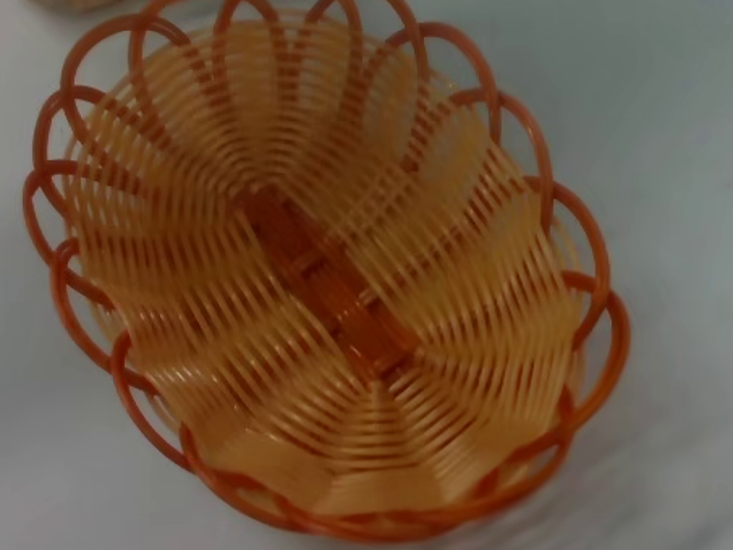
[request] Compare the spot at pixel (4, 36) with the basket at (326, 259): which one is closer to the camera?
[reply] The basket at (326, 259) is in front.
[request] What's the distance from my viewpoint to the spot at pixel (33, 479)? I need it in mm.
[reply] Around 262 millimetres.
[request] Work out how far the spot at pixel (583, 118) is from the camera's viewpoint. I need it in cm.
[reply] Depth: 29.9 centimetres.
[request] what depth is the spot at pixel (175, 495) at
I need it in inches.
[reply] Close to 10.0 inches.
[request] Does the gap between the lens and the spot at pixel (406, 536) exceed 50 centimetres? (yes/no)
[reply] No
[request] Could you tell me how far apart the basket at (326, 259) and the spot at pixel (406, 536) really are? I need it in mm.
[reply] Close to 95 millimetres.
